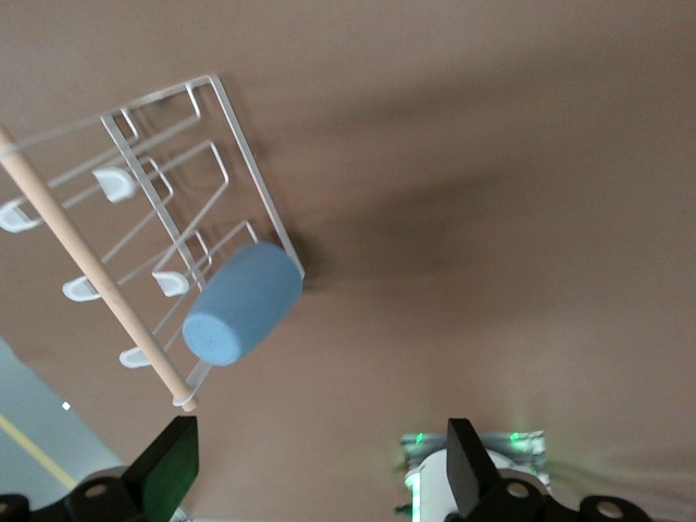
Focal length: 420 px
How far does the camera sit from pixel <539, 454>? 56.3 centimeters
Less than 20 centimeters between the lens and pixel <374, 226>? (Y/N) N
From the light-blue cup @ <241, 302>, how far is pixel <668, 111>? 36.5 centimeters
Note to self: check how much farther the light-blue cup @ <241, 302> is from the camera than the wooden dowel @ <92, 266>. 5.6 centimeters
